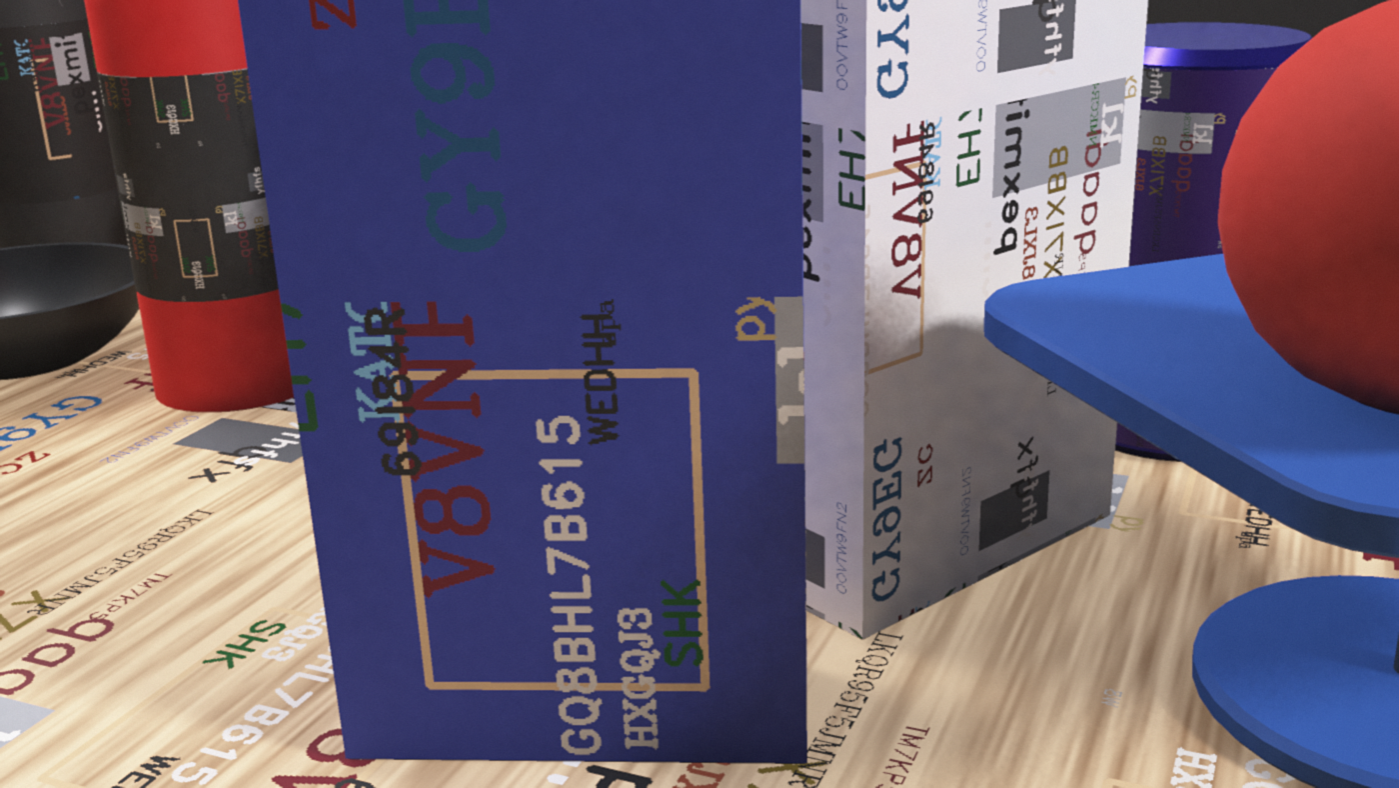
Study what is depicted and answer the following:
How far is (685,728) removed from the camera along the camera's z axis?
30.4 cm

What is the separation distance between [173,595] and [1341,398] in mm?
286

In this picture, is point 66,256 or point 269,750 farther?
point 66,256

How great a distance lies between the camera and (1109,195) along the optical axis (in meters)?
0.370

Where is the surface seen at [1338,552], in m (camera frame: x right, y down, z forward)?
(0.168, 0.042, 0.385)

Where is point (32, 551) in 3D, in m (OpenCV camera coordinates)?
(-0.187, 0.044, 0.412)

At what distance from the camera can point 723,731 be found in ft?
0.997

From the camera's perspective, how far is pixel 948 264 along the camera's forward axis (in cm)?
33.6

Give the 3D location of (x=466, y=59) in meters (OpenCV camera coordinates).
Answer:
(-0.041, -0.059, 0.258)

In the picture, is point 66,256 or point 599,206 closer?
point 599,206

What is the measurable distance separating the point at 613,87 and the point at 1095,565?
19.9 centimetres

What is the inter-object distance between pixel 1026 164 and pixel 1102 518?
113 millimetres

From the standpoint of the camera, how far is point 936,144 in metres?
0.323

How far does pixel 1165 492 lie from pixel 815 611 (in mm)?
125

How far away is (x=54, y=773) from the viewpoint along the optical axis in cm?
31.2

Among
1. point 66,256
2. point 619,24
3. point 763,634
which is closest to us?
point 619,24

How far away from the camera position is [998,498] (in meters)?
0.372

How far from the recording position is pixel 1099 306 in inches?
12.19

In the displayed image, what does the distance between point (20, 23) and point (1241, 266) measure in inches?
21.48

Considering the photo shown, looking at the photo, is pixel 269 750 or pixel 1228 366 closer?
pixel 1228 366

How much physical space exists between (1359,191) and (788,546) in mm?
122

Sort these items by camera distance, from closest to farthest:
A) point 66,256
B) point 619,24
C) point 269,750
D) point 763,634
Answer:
point 619,24 < point 763,634 < point 269,750 < point 66,256

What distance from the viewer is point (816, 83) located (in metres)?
0.315
